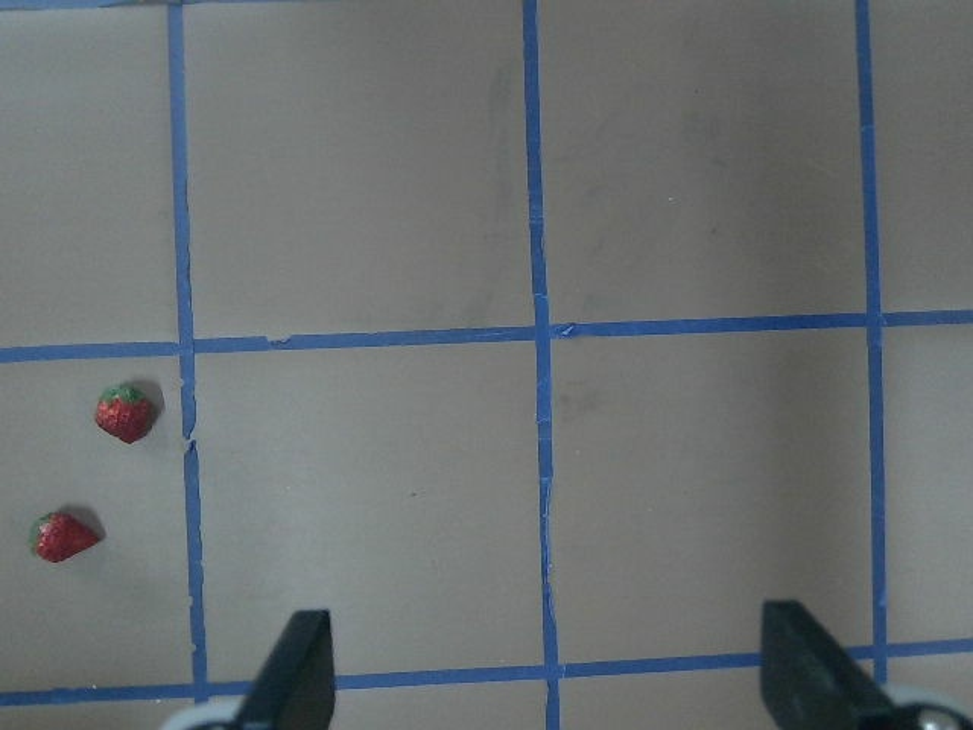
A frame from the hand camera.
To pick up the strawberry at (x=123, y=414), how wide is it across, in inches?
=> My estimate is 1.4 in.
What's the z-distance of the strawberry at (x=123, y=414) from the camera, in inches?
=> Close to 17.8 in.
